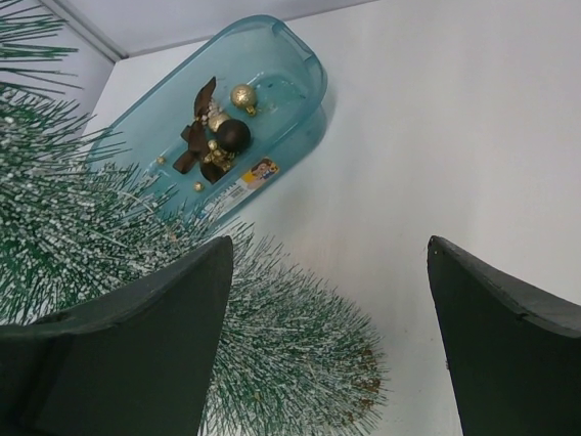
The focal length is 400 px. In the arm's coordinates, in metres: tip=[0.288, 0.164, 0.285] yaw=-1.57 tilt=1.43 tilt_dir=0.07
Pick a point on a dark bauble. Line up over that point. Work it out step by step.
Dark bauble: pixel (232, 136)
Where the gripper would land: (454, 353)
Gap right in the picture ≈ -0.242 m
Gap up in the picture ≈ 0.286 m
Picture right, in the arm's axes = (cos(yaw), sin(yaw)) = (cos(-1.57), sin(-1.57)) = (0.001, -1.000)
Picture up, in the arm's axes = (-sin(yaw), cos(yaw)) = (1.000, 0.001)
Move = gap right × picture right + gap up × picture up = -0.242 × (0.001, -1.000) + 0.286 × (1.000, 0.001) = (0.286, 0.242) m
Goal = tip + move = (0.288, 0.164) + (0.286, 0.242) = (0.574, 0.406) m
Length of the move = √(0.286² + 0.242²) = 0.375 m
Lined up to begin with (within 0.02 m)? 0.375 ≥ 0.02, so no
